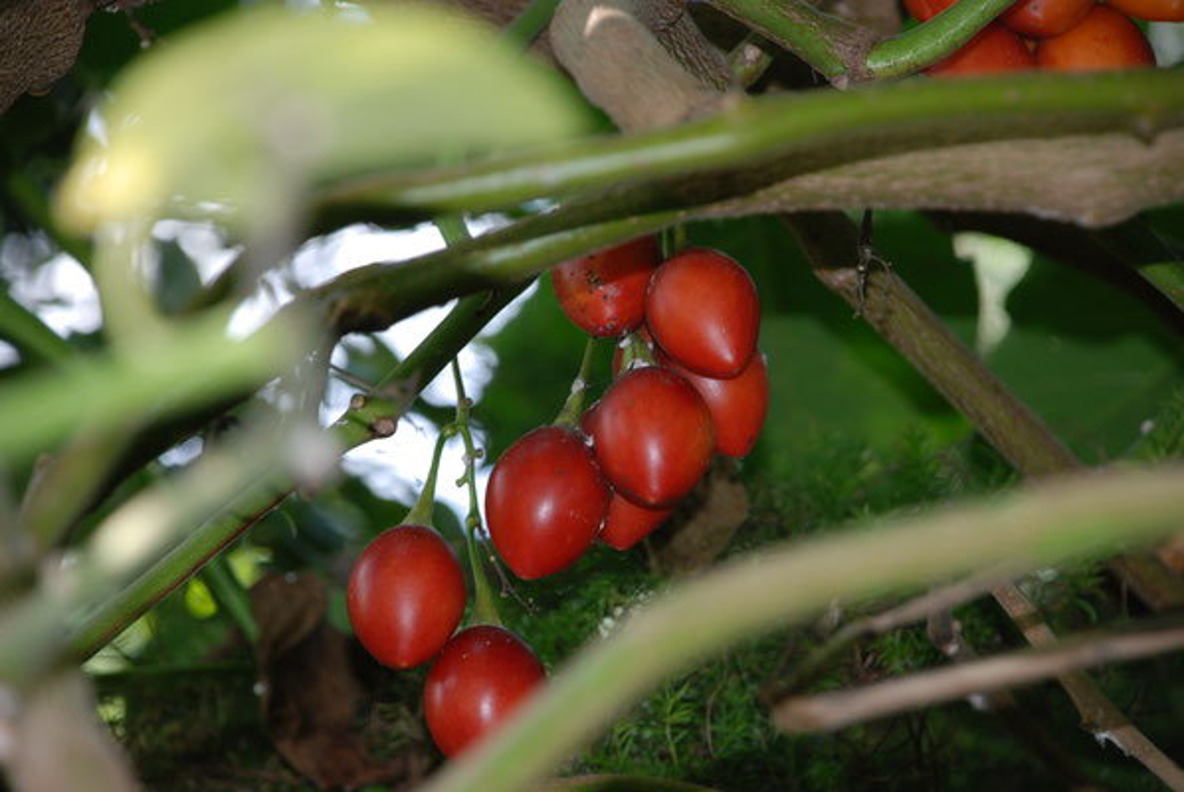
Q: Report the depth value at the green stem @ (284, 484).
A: Around 26.7 in.
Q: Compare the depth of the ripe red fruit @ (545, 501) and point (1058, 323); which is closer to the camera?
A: The ripe red fruit @ (545, 501).
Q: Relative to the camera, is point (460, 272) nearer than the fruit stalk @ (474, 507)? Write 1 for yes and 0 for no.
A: 1
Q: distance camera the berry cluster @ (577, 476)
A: Around 28.8 in.
